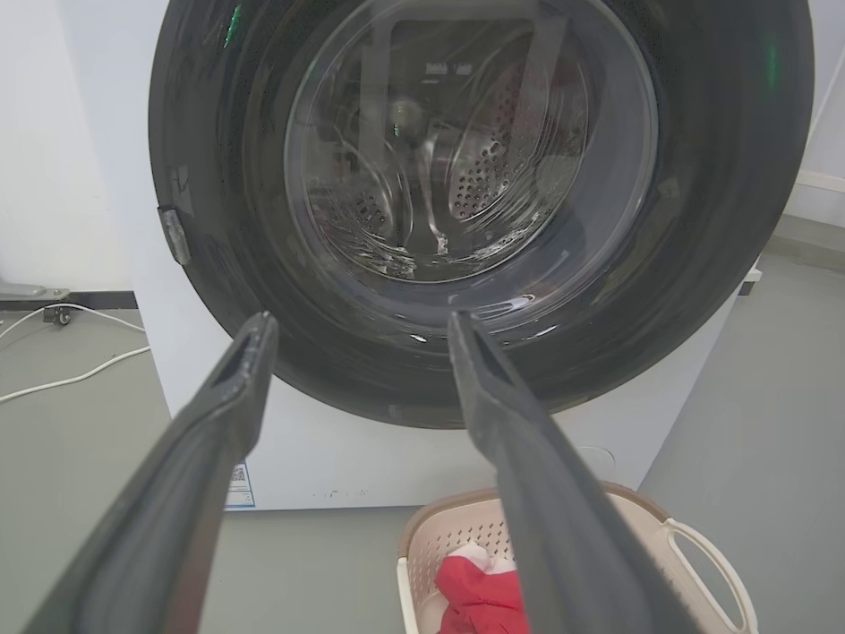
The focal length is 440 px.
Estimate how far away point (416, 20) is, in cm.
33.3
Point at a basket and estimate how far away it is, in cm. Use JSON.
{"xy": [465, 518], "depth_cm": 50.3}
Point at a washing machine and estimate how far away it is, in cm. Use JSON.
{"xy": [396, 156], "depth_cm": 41.6}
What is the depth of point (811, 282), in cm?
117.6
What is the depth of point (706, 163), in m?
0.335
